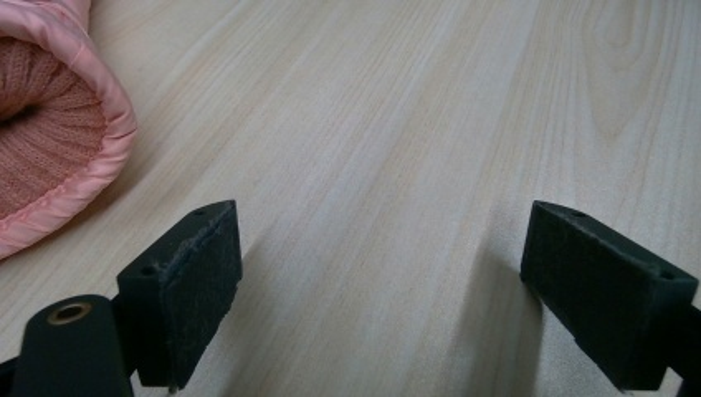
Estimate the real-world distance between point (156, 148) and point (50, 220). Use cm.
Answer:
3.8 centimeters
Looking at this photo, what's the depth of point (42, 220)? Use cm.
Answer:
10.1 centimeters
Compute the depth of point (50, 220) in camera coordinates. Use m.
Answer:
0.102 meters
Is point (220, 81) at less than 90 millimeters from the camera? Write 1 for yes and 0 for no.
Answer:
0
